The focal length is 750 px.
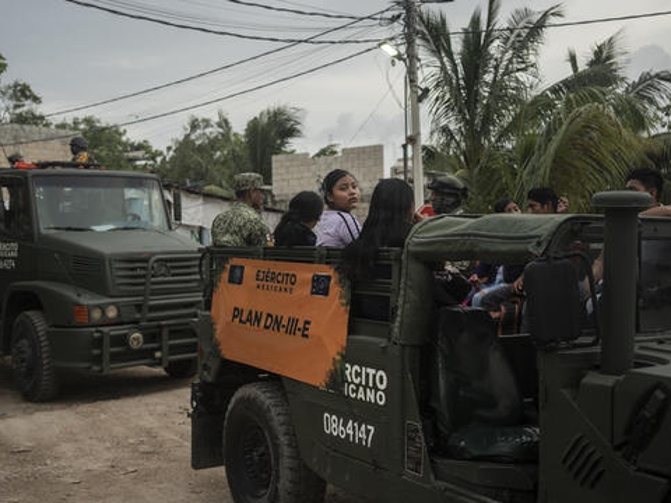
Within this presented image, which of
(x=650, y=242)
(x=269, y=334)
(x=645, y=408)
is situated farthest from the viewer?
(x=269, y=334)

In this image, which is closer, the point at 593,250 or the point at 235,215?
the point at 593,250

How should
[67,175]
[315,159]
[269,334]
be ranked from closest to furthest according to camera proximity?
[269,334] → [67,175] → [315,159]

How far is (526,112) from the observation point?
1262 centimetres

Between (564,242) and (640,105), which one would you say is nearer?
(564,242)

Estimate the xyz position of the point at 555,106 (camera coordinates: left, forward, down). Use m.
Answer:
(-3.66, 12.63, -2.41)

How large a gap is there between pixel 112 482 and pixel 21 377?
3.48 meters

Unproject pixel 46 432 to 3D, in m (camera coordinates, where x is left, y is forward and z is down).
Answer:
(2.74, 6.98, 1.72)

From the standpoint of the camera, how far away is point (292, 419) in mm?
4321

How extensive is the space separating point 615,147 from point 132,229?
246 inches

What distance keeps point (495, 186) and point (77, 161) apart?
6800 millimetres

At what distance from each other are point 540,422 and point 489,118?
1157 centimetres

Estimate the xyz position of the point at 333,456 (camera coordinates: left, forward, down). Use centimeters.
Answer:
(1, 396, 108)

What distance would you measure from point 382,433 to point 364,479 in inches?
12.8

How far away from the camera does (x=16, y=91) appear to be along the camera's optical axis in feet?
129

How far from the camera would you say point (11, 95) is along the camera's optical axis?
3960cm

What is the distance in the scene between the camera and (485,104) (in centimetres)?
1393

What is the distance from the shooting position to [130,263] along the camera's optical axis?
8307 mm

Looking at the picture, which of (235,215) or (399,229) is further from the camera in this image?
(235,215)

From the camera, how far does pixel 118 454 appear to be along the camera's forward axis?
626 cm

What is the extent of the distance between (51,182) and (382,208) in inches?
238

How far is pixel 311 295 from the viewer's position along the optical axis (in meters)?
4.12

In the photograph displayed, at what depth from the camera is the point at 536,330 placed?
2.65 meters
